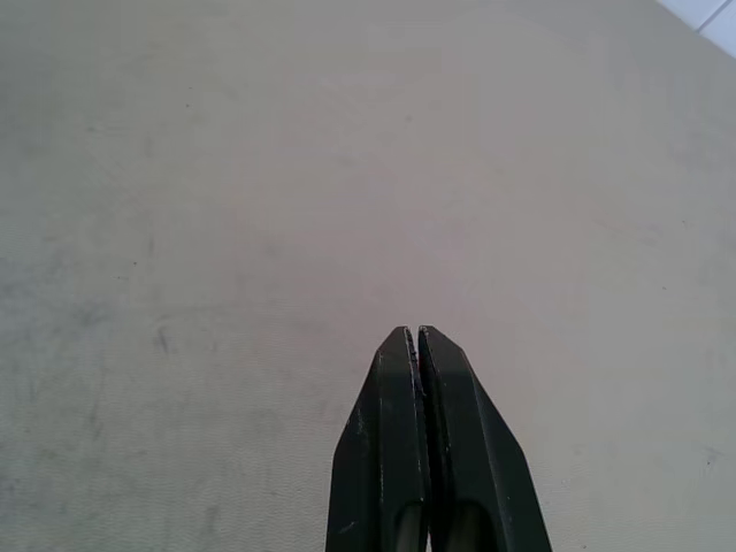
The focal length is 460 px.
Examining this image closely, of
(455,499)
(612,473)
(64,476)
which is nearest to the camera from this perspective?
(455,499)

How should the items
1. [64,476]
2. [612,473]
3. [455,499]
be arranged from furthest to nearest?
[612,473]
[64,476]
[455,499]

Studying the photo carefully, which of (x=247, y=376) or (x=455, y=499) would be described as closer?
(x=455, y=499)

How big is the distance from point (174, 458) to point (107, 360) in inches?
1.42

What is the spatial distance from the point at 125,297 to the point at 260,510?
0.255 ft

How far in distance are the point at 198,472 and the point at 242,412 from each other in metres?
0.020

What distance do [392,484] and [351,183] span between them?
0.148 metres

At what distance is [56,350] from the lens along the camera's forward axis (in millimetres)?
133

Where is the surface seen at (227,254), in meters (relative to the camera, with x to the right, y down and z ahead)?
(-0.048, -0.007, 0.162)

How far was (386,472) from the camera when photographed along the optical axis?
63 millimetres

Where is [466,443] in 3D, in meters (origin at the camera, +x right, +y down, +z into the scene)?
(0.015, 0.025, 0.067)

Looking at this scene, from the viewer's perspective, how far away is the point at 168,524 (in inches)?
4.66

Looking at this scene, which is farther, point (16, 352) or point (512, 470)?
point (16, 352)

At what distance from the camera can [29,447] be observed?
0.119 m

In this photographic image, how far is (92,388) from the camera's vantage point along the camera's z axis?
0.131 metres

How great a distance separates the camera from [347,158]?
20.1 centimetres

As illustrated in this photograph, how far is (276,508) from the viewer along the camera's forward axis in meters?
0.128

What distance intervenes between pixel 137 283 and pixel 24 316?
3.2cm

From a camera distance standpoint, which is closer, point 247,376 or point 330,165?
point 247,376

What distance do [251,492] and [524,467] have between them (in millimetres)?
89

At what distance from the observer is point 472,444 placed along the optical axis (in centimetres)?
6.7

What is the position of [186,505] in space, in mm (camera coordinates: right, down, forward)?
(-48, 62, 122)

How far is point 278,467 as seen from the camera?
0.134 meters
